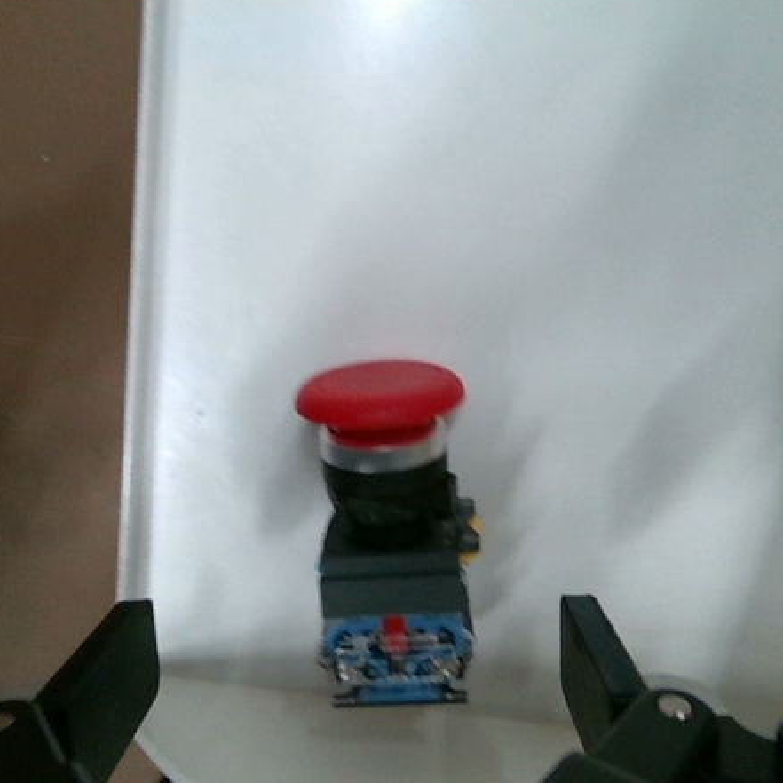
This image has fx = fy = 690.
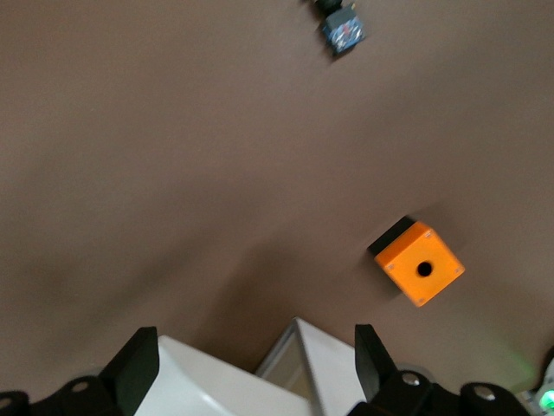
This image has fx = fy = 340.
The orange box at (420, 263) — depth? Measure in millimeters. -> Approx. 407 millimetres
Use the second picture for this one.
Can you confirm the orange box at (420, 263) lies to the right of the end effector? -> Yep
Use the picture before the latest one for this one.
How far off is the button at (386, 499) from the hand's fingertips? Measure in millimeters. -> Approx. 86 millimetres
